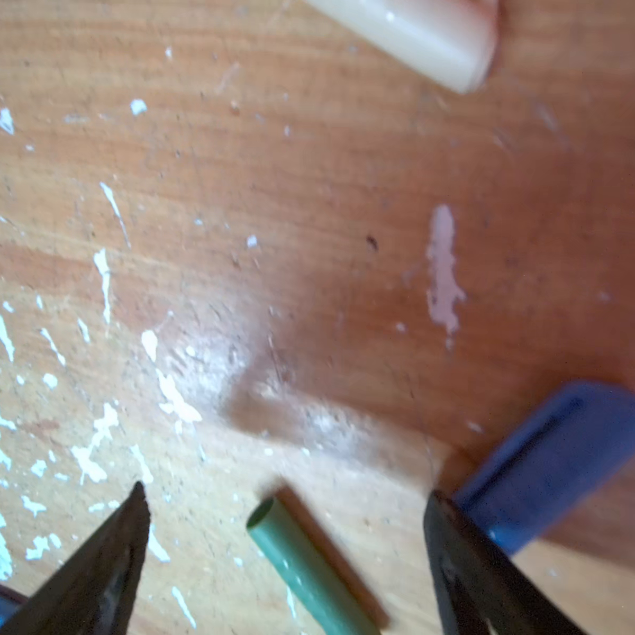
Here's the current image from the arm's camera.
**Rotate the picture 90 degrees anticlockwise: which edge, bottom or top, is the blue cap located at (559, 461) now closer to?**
Top

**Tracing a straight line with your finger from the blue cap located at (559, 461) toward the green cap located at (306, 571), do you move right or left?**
Left

